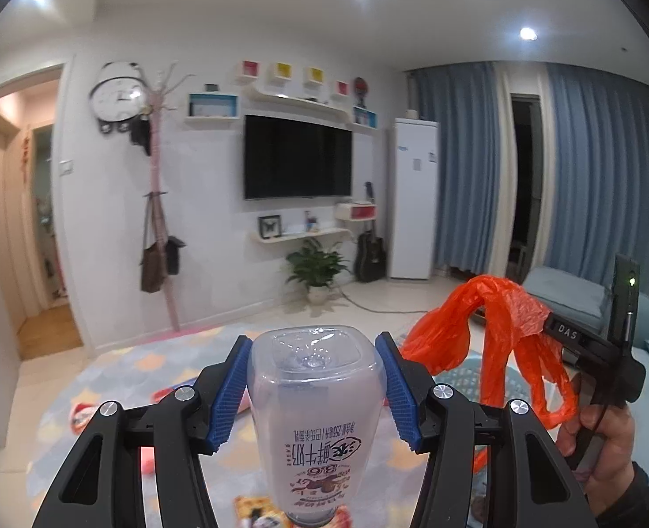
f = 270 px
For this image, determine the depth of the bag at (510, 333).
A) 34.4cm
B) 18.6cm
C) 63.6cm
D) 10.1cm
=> B
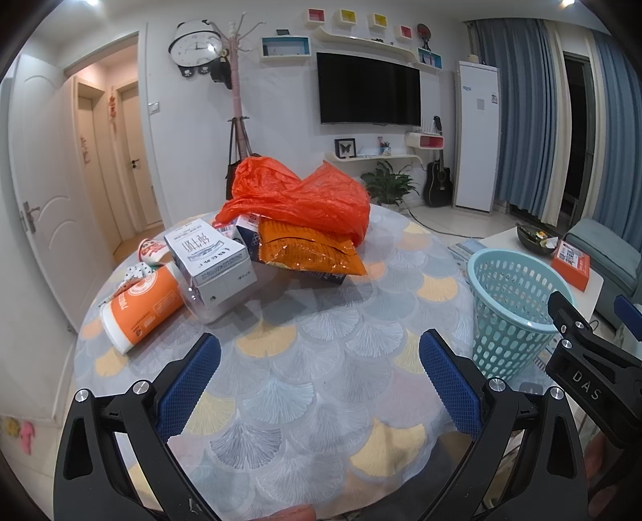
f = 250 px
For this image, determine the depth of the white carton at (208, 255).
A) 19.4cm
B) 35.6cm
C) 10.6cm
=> A
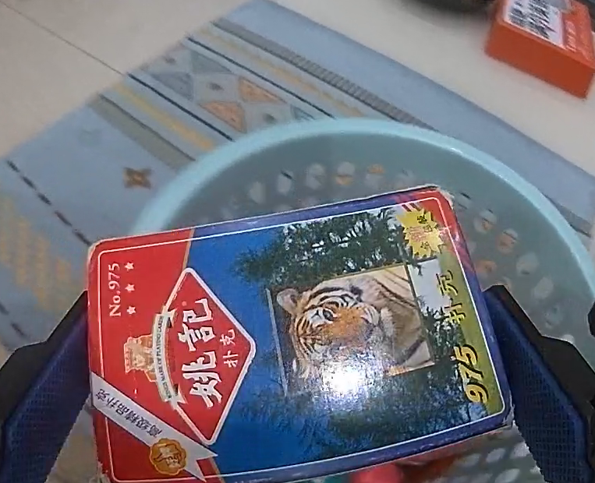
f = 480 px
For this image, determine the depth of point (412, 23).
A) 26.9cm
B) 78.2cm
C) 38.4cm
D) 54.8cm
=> B
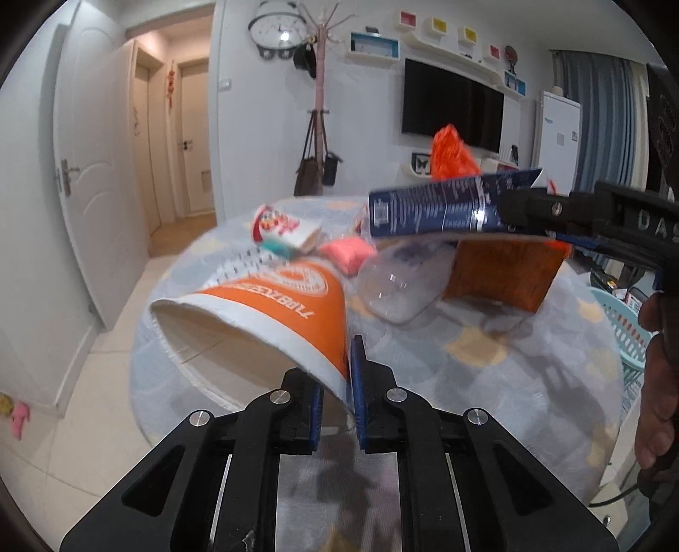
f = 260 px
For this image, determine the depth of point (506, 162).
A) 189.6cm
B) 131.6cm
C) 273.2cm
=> A
